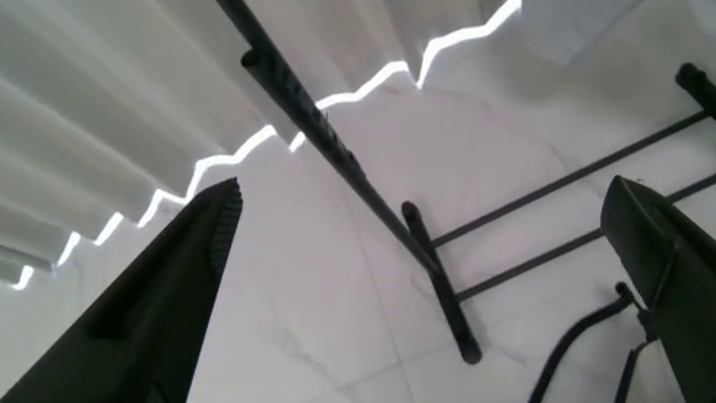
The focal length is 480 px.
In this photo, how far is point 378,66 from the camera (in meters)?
1.368

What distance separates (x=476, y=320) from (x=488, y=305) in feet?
0.134

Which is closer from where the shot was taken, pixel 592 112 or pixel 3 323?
pixel 592 112

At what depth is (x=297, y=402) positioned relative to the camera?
1.087 metres

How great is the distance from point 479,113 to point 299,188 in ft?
1.740

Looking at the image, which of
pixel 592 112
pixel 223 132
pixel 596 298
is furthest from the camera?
pixel 223 132

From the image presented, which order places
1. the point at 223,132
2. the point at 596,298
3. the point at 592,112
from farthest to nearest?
the point at 223,132 > the point at 592,112 > the point at 596,298

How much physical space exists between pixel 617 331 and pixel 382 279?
511 mm

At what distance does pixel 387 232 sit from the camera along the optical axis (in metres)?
1.186

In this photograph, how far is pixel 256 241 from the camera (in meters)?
1.327

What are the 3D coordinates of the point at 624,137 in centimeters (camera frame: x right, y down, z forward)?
(61.1, -14.7, 105.4)

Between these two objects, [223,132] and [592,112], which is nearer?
[592,112]

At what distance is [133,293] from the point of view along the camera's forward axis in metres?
0.155

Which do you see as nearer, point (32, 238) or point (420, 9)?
point (420, 9)

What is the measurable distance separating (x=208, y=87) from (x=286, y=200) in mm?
359

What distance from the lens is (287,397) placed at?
1.102 m

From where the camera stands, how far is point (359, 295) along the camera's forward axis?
114.3cm

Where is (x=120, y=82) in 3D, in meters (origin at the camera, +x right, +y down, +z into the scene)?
(-0.575, -0.289, 1.186)

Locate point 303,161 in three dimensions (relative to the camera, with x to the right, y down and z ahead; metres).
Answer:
(-0.152, -0.113, 1.378)

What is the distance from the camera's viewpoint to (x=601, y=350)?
89.4cm

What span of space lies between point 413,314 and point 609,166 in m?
0.553

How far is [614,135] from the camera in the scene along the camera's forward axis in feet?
3.492

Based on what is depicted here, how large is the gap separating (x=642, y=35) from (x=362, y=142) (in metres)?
0.759
